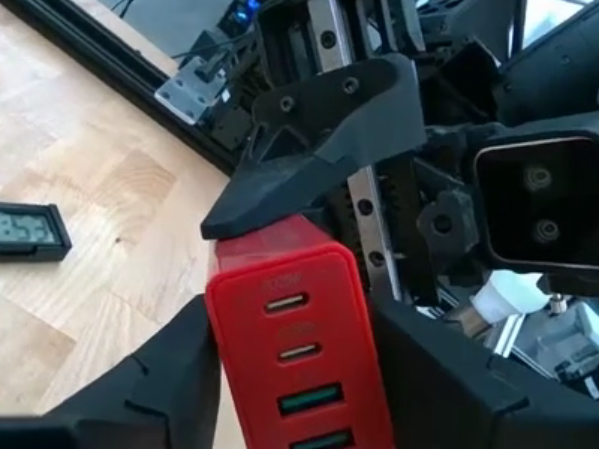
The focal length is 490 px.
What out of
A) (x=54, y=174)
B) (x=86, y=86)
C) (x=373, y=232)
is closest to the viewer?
(x=373, y=232)

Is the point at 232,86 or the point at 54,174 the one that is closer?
the point at 54,174

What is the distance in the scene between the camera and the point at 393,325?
0.297 ft

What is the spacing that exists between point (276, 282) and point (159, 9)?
3357 millimetres

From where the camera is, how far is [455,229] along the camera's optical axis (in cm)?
17.2

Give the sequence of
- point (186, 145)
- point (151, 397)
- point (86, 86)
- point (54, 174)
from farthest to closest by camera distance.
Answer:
point (186, 145), point (86, 86), point (54, 174), point (151, 397)

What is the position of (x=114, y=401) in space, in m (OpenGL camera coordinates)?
(-0.023, -0.023, -0.059)

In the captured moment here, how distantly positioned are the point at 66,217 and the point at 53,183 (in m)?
0.03

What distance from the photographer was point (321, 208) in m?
0.19

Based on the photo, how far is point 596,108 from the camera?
205mm

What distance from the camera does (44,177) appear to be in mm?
320

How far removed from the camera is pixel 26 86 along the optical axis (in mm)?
374

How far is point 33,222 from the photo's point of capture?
270mm

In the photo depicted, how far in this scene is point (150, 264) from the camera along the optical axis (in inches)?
13.20

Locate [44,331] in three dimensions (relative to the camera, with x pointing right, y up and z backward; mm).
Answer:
(-135, -57, -243)

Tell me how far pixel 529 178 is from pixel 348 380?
0.363 feet

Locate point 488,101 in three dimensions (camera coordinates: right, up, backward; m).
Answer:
(0.085, 0.056, -0.230)

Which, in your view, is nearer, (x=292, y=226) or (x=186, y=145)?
(x=292, y=226)

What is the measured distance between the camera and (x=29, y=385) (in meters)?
0.22

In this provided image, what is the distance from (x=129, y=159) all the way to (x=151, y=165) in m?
0.02

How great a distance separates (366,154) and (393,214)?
0.130 ft

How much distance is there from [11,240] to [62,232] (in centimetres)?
3.2
